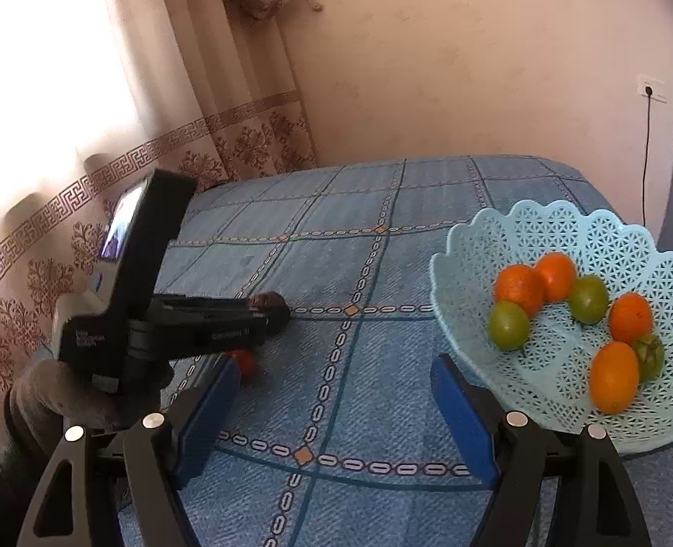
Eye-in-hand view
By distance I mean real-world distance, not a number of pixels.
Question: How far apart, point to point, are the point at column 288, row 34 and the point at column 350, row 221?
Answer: About 42.2 inches.

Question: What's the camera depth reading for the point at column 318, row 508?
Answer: About 5.1 inches.

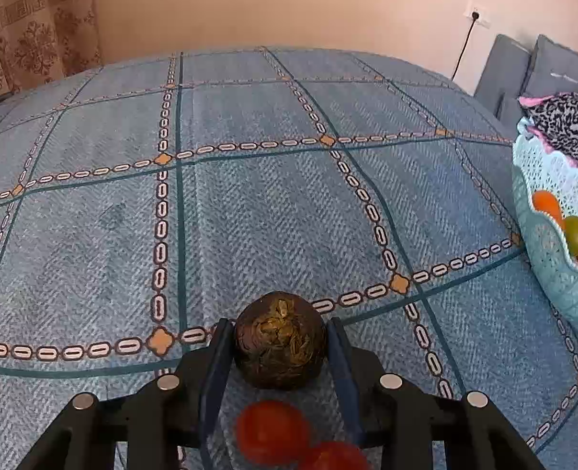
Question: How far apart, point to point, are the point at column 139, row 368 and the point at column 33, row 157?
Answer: About 8.3 inches.

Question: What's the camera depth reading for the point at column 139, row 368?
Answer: About 4.2 inches.

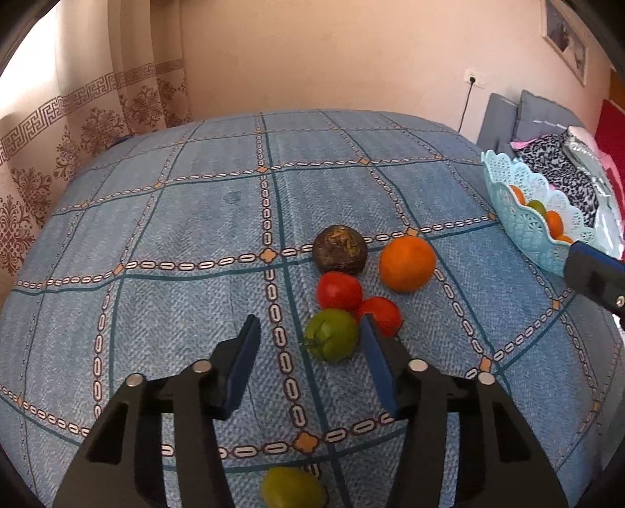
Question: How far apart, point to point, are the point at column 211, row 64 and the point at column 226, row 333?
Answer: About 44.4 inches.

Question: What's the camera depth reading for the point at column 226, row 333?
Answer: About 5.2 inches.

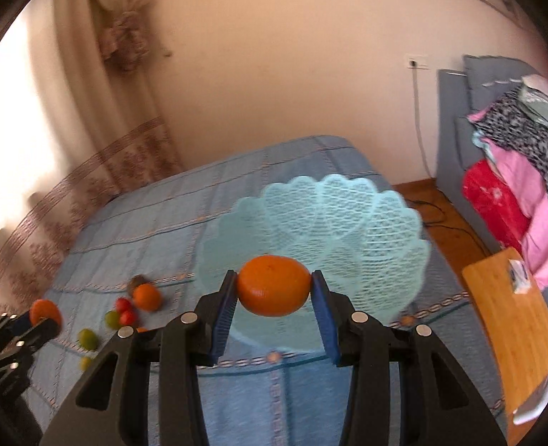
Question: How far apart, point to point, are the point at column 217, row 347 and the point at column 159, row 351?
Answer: About 0.9 inches.

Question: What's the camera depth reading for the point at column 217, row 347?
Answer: About 2.7 inches.

